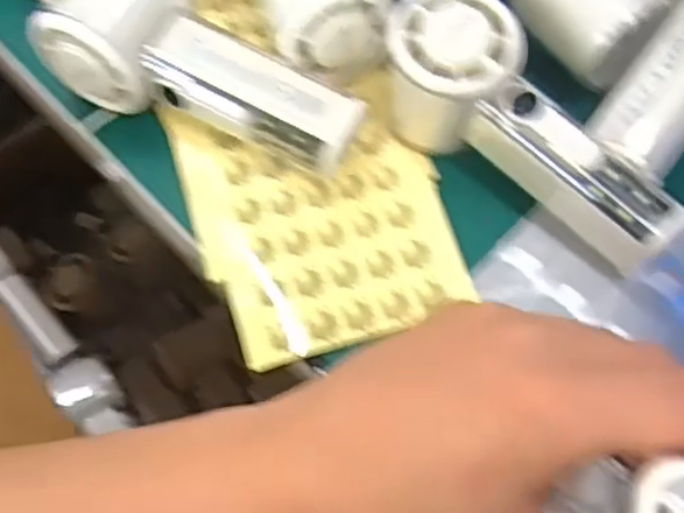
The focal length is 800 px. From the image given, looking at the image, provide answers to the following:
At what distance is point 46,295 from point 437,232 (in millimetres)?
548

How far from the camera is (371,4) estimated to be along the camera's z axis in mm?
381

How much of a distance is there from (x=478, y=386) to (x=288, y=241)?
188 millimetres

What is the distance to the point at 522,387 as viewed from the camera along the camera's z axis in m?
0.20

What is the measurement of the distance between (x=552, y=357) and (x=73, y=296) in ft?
2.16

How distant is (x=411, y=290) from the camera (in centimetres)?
36.1

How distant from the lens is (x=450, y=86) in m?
0.35

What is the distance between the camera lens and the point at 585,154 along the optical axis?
0.34 meters

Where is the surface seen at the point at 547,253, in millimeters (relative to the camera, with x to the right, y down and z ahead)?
(96, -1, 372)

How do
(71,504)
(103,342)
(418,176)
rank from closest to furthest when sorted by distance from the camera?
(71,504) → (418,176) → (103,342)

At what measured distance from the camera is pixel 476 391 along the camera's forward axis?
198 millimetres

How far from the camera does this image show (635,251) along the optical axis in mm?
338

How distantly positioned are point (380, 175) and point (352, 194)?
16 millimetres

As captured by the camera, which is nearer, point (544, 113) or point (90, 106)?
point (544, 113)

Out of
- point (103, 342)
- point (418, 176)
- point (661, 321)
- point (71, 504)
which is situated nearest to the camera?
point (71, 504)

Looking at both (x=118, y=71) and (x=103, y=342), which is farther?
(x=103, y=342)

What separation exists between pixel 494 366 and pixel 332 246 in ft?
0.59

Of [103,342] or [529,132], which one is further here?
[103,342]

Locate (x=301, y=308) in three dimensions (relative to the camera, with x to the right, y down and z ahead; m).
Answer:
(-0.018, 0.023, 0.357)

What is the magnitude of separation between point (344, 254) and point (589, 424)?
0.19 m

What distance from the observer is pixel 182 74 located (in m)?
0.38

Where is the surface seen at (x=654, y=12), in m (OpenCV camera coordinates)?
(0.143, -0.111, 0.370)

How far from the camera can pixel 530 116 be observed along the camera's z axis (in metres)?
0.35
